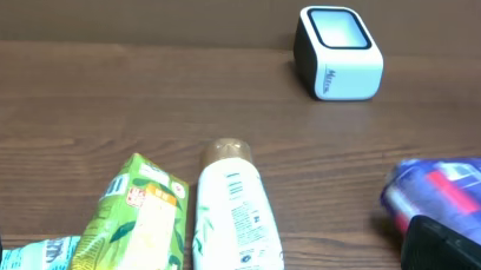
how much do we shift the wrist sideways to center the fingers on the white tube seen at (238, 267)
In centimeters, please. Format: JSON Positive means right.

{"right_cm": 2.8}

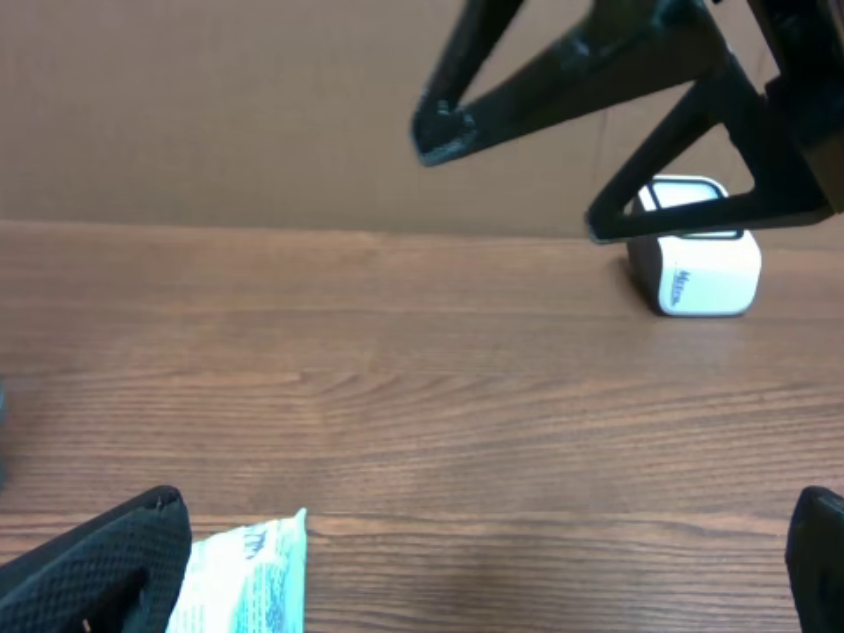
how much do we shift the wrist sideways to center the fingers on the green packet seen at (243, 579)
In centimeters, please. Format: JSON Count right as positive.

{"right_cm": -9.4}

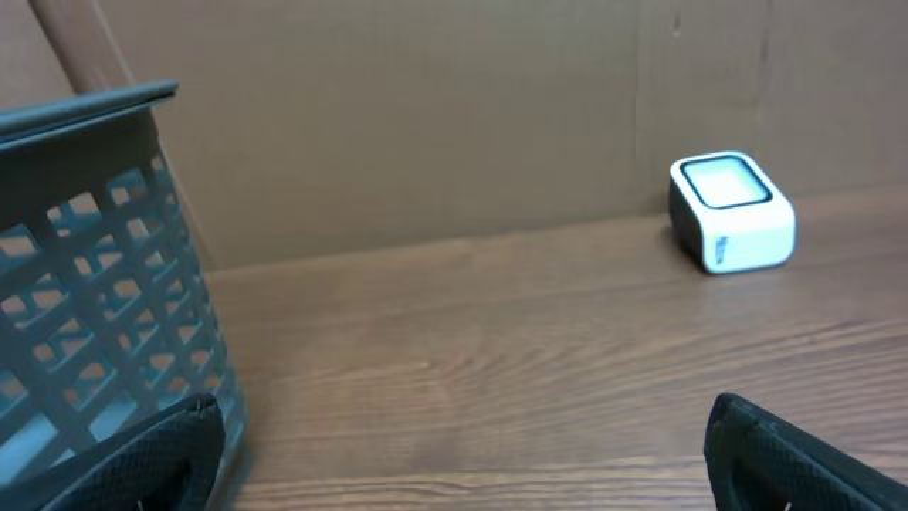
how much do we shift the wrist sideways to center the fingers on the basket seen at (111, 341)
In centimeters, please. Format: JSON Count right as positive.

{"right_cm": -17.3}

